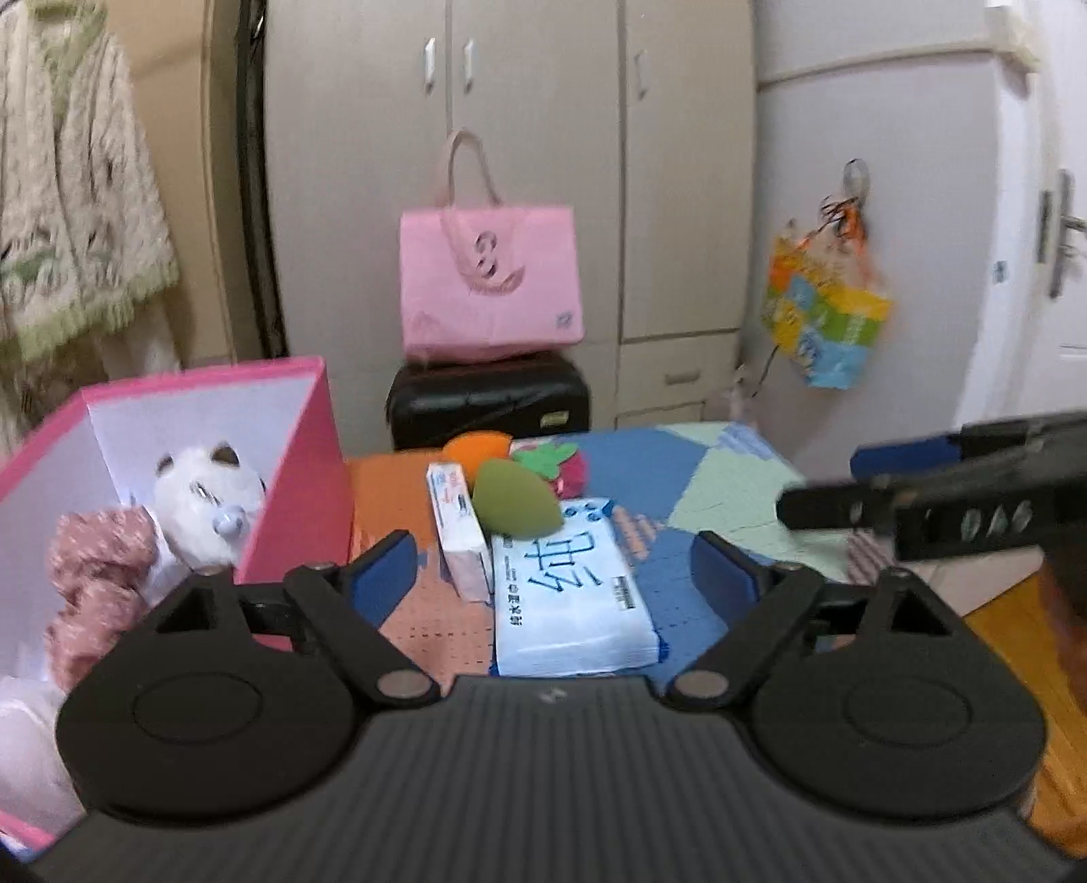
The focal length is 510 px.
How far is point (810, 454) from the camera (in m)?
1.012
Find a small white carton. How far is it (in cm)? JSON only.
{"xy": [459, 537], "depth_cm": 25.4}
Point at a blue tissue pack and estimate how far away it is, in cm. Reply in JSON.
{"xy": [568, 588], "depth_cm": 25.4}
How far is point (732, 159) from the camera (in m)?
1.004
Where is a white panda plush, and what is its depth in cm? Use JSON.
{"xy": [204, 500], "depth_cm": 23.3}
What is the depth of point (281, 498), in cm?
18.2
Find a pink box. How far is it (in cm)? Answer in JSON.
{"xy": [289, 469], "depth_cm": 19.8}
